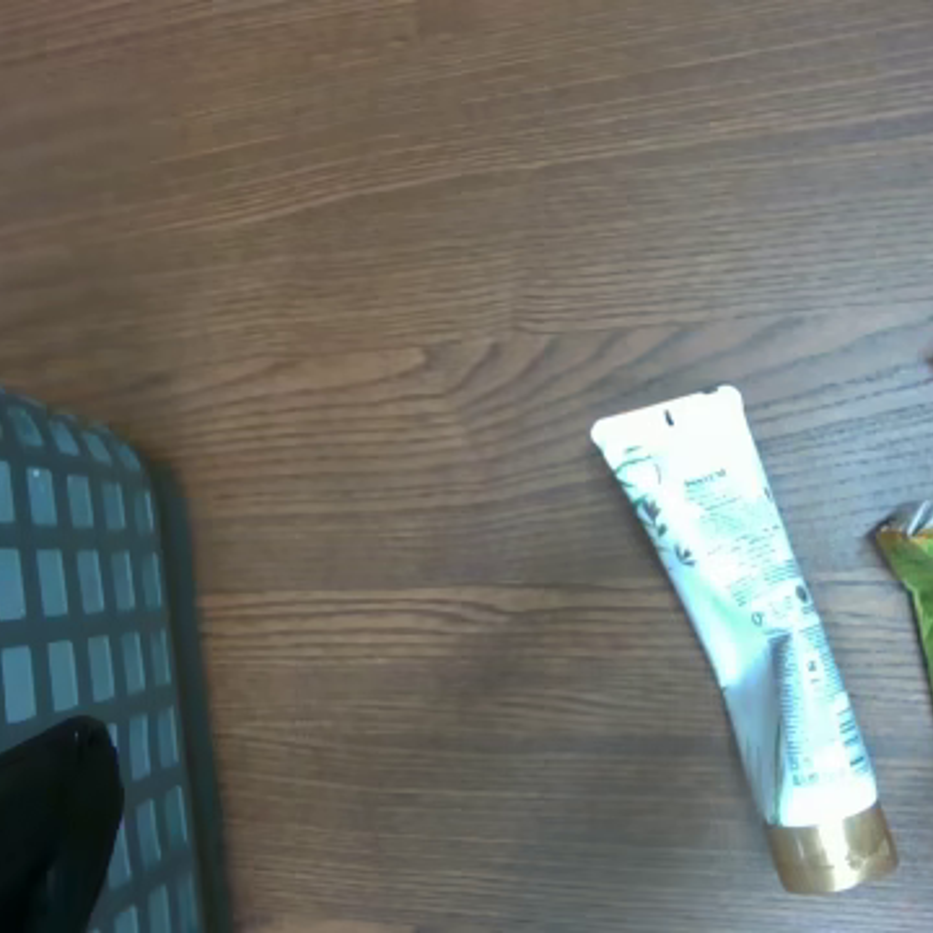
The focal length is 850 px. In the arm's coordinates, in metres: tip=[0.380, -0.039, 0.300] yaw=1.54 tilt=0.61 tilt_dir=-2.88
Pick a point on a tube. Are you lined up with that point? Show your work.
Tube: at (680, 449)
Going straight down, the gripper lands at: (672, 623)
Gap right in the picture ≈ 0.006 m
Gap up in the picture ≈ 0.077 m
Picture right, in the arm's axes = (cos(yaw), sin(yaw)) = (cos(1.54), sin(1.54)) = (0.031, 1.000)
Picture up, in the arm's axes = (-sin(yaw), cos(yaw)) = (-1.000, 0.031)
Move = gap right × picture right + gap up × picture up = 0.006 × (0.031, 1.000) + 0.077 × (-1.000, 0.031) = (-0.077, 0.008) m
Goal = tip + move = (0.380, -0.039) + (-0.077, 0.008) = (0.303, -0.031) m
Length of the move = √((-0.077)² + 0.008²) = 0.077 m
Lined up (within 0.02 m)? 0.077 ≥ 0.02, so no
